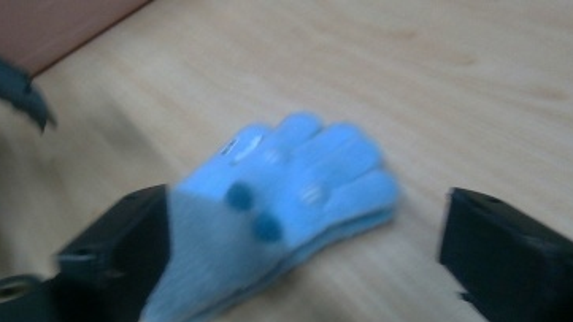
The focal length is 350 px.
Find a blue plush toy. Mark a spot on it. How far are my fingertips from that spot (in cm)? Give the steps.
Where the fingertips would meet: pixel (298, 210), depth ~ 11.2 cm
Blue plush toy: pixel (292, 189), depth ~ 16.5 cm
Forward = object depth - fingertip depth = 16.5 - 11.2 = 5.3 cm
Right of the fingertips ~ 0.2 cm
Down from the fingertips ~ -0.7 cm
Straight-line distance = sqrt(forward**2 + right**2 + down**2) = sqrt(5.3**2 + 0.2**2 + (-0.7)**2) = 5.3 cm
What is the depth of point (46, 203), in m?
0.21
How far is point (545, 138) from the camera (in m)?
0.18
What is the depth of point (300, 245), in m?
0.16
